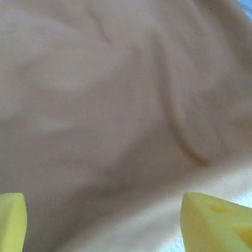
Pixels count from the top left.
[request] Quick one: gripper-relative move to the t-shirt located at <65, 67>, all three components in centimetres? Use a full sentence.
[reply] The arm brings its fingertips to the t-shirt located at <65, 67> by translating the gripper 2.4 centimeters left, 0.7 centimeters up and 11.1 centimeters forward.
